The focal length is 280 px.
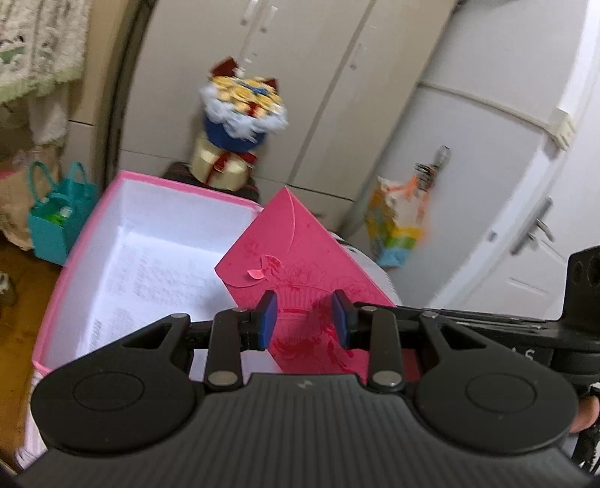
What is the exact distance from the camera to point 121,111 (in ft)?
2.666

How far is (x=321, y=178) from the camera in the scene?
118.6 centimetres

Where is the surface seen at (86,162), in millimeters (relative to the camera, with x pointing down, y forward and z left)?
(-298, 914, 935)

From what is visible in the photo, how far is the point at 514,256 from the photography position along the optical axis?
72.5 cm

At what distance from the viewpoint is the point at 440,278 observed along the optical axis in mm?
781

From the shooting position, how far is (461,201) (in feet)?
2.507

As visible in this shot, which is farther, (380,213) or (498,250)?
(380,213)

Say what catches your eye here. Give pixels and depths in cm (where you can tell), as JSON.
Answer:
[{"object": "box", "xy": [75, 270], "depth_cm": 19.8}, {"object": "colourful gift bag", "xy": [397, 225], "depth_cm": 82.9}, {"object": "envelope", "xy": [300, 258], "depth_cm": 17.9}, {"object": "teal bag", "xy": [56, 222]}]

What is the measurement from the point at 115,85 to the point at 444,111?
1099 mm

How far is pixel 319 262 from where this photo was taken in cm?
17.2

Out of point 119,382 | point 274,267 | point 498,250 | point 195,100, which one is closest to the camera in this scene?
point 119,382

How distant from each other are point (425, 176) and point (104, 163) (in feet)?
3.416

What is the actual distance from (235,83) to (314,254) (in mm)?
681

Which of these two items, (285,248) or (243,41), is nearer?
(285,248)

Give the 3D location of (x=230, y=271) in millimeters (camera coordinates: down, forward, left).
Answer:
(30, 203, 54)

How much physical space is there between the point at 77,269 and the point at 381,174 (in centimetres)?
117.8

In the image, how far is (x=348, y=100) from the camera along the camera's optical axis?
0.994 metres

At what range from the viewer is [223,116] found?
65.3 centimetres
